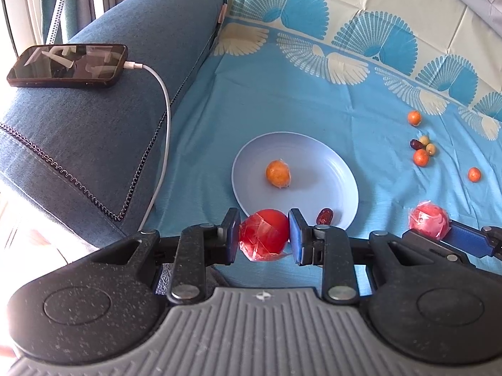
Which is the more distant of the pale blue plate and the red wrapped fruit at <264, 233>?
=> The pale blue plate
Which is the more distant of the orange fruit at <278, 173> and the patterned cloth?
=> The patterned cloth
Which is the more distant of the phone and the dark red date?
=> The dark red date
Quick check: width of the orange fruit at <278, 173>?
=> 35 millimetres
